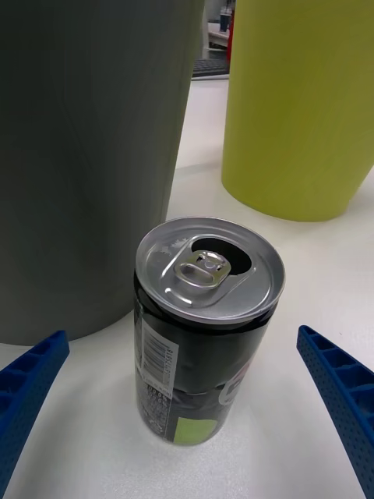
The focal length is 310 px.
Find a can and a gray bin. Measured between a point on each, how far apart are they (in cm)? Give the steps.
Can: pixel (202, 306), depth ≈ 9.3 cm
Gray bin: pixel (91, 122), depth ≈ 10.9 cm
Difference in the image plane ≈ 7.4 cm
Depth difference = 10.9 - 9.3 = 1.6 cm
Distance = √(difference in the image plane² + depth difference²) = √(7.4² + 1.6²) = 7.6 cm
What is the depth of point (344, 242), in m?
0.301
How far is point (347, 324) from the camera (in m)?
0.221
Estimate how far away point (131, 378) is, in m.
0.177
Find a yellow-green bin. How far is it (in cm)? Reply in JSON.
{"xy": [300, 118], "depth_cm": 25.5}
